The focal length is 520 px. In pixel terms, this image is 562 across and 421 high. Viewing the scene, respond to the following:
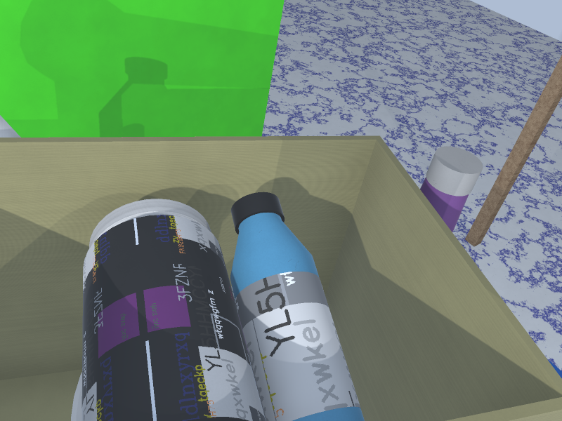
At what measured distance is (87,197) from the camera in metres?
0.315

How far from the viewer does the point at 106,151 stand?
29.9 centimetres

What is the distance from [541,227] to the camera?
2267 millimetres

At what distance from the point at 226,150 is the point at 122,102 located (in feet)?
1.229

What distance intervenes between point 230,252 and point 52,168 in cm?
13.7

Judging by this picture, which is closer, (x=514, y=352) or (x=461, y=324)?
(x=514, y=352)

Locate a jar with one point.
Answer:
(162, 322)

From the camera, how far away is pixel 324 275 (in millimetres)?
426

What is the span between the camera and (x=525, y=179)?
256.7 cm

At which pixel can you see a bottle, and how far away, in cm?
[287, 319], 25.2 cm

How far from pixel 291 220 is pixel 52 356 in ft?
0.700

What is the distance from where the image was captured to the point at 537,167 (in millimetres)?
2679

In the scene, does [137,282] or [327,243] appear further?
[327,243]

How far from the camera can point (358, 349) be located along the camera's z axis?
0.388 meters

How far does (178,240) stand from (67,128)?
0.418 meters

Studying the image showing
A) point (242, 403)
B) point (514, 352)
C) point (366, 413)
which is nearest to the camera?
point (242, 403)

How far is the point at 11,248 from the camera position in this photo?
325 mm

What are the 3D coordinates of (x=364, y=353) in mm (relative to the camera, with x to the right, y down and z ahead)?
(61, 104, 380)

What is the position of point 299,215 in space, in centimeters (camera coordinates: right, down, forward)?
(1.3, 0.4, 37.4)
